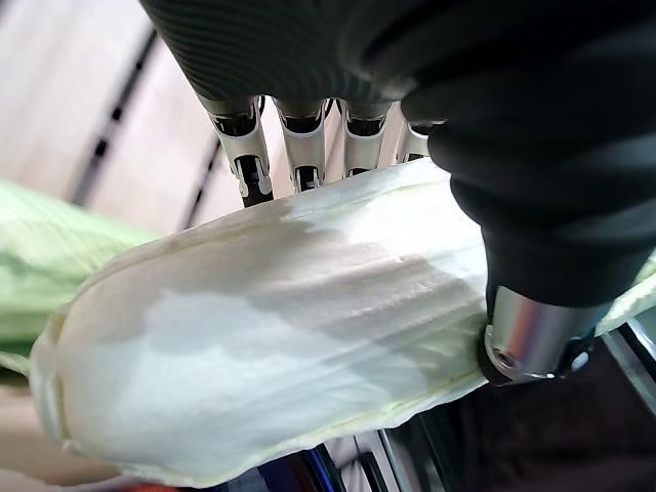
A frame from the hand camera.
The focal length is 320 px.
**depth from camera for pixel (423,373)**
approximately 4.0 inches

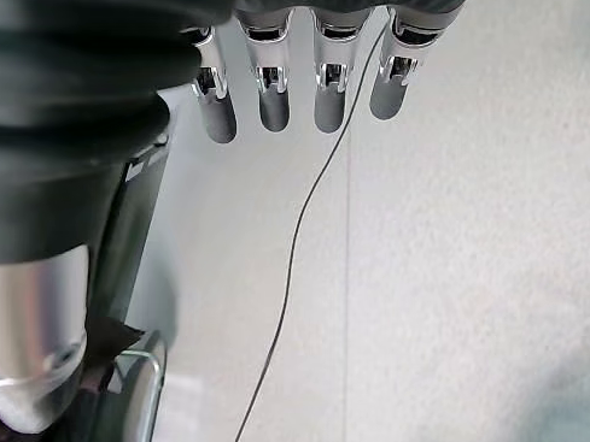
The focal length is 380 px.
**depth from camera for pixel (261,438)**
approximately 27.8 inches

